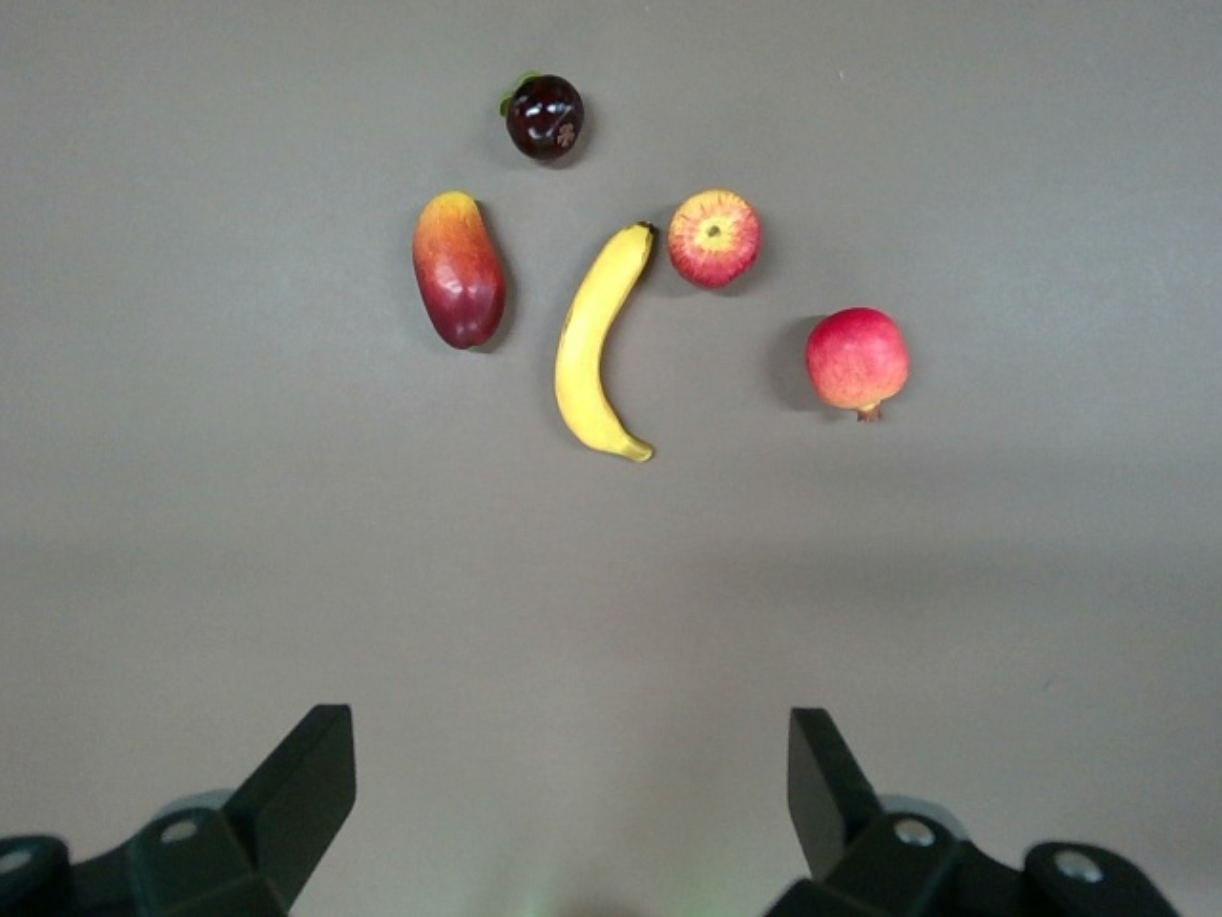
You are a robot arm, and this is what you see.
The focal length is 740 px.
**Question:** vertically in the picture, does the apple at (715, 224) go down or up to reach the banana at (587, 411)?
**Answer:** down

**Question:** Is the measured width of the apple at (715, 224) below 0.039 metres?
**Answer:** No.

